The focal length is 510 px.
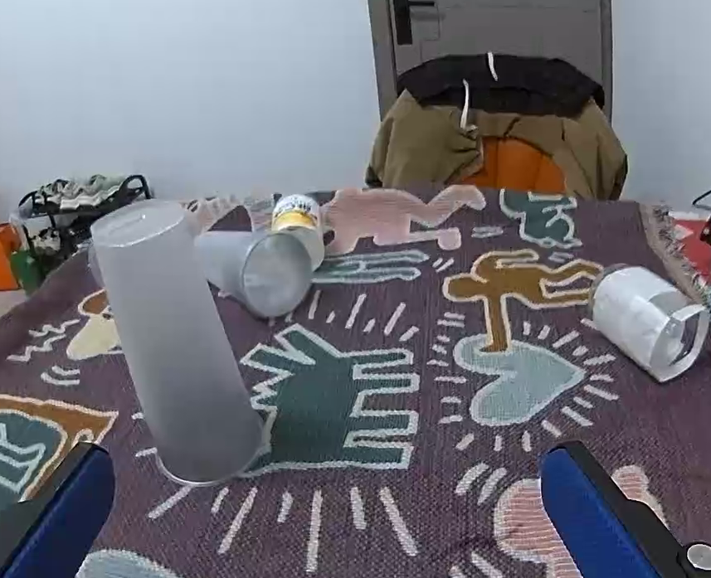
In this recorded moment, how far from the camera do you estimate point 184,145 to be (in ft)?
6.464

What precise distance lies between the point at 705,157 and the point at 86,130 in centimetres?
229.9

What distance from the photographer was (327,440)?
0.358 meters

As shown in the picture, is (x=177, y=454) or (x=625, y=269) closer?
(x=177, y=454)

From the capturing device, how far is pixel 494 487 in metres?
0.301

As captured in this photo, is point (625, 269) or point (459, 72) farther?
point (459, 72)

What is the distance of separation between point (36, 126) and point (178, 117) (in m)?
0.773

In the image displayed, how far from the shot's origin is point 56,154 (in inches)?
80.10

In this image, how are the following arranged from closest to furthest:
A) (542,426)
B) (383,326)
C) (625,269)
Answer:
(542,426), (625,269), (383,326)

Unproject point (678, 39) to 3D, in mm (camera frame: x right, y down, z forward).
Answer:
(890, -680, 1069)

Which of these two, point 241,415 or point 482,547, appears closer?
point 482,547

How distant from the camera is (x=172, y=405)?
30.4cm

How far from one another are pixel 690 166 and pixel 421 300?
109.6 cm

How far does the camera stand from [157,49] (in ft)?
5.789

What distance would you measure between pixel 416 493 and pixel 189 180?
1980mm

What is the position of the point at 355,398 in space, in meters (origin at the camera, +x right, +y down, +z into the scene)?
(0.000, 0.086, 0.398)

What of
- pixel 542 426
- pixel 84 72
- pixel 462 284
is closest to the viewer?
pixel 542 426

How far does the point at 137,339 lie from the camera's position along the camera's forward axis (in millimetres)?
284

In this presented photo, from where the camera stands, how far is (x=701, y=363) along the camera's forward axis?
37.1 cm

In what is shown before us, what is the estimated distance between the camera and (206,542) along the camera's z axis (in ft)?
0.939

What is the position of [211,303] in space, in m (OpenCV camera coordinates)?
(-0.089, 0.009, 0.309)

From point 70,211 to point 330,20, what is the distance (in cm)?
130.2

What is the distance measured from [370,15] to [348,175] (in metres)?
0.634
